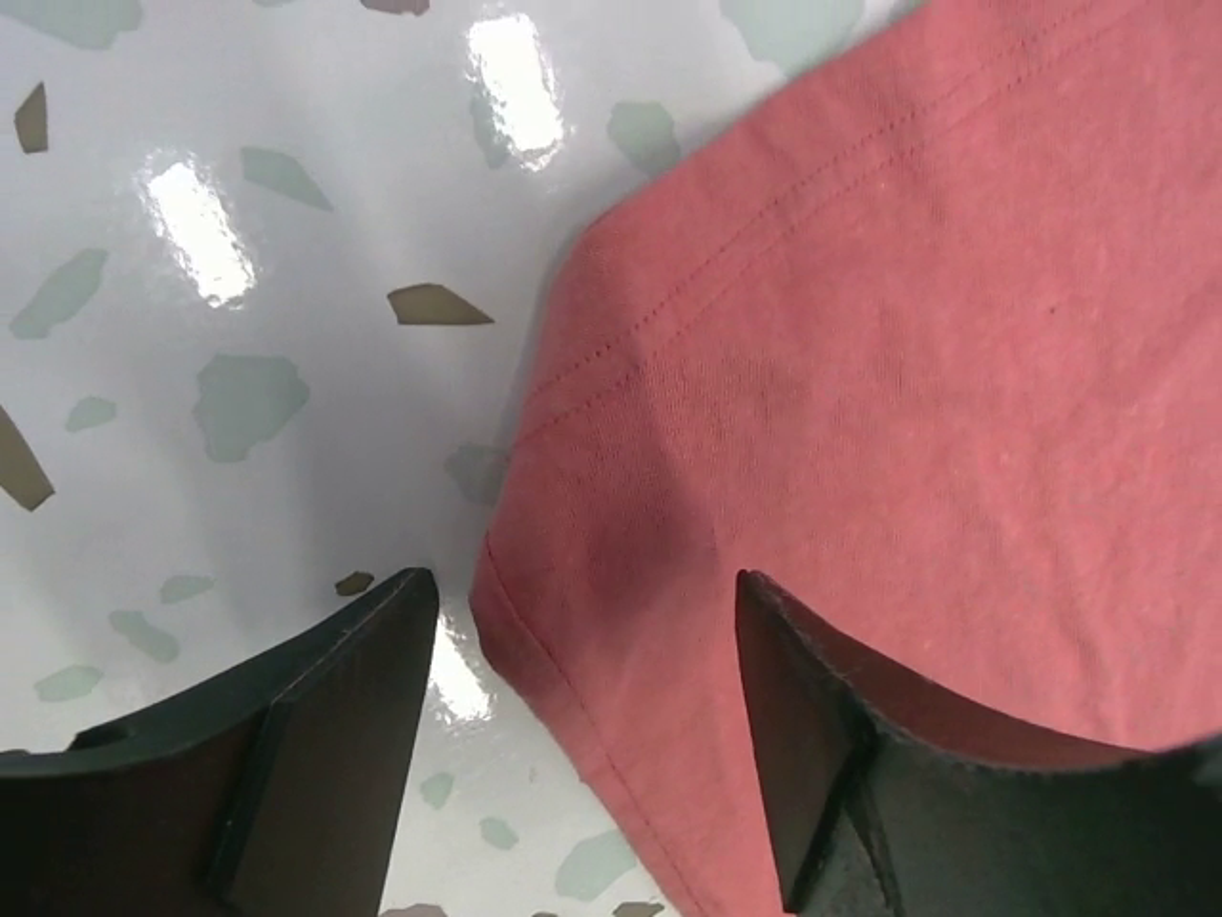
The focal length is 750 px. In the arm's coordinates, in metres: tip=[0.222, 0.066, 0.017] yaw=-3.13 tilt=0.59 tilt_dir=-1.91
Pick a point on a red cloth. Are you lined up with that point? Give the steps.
Red cloth: at (888, 358)
Where the gripper would land: (575, 571)
Gap right in the image ~ 0.070 m
Gap up in the image ~ 0.043 m
Image right, in the arm's axes = (cos(yaw), sin(yaw)) = (cos(-3.13), sin(-3.13)) = (-1.000, -0.012)
Image up, in the arm's axes = (-sin(yaw), cos(yaw)) = (0.012, -1.000)
Move = gap right * image right + gap up * image up = 0.070 * (-1.000, -0.012) + 0.043 * (0.012, -1.000) = (-0.069, -0.044) m
New position = tip + move = (0.222, 0.066) + (-0.069, -0.044) = (0.153, 0.022) m
Distance to move = sqrt((-0.069)**2 + (-0.044)**2) = 0.082 m
Lined up (within 0.02 m)? 0.082 >= 0.02, so no
